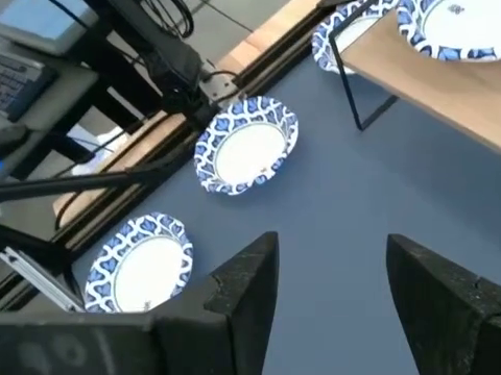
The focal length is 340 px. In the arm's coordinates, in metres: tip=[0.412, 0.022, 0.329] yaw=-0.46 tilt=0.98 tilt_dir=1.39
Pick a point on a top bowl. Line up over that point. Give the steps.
Top bowl: at (459, 30)
Spot straight below the gripper: (424, 355)
Gap right in the image: about 0.106 m
Gap up in the image: about 0.293 m
Image right, in the arm's axes = (cos(yaw), sin(yaw)) = (cos(-0.46), sin(-0.46)) = (0.896, -0.444)
Image up, in the arm's axes = (-sin(yaw), cos(yaw)) = (0.444, 0.896)
Move = gap right * image right + gap up * image up = 0.106 * (0.896, -0.444) + 0.293 * (0.444, 0.896) = (0.225, 0.215) m
Goal = tip + move = (0.412, 0.022) + (0.225, 0.215) = (0.637, 0.237) m
Length of the move = sqrt(0.225^2 + 0.215^2) = 0.311 m
Lined up before the move (within 0.02 m)? 0.311 >= 0.02, so no
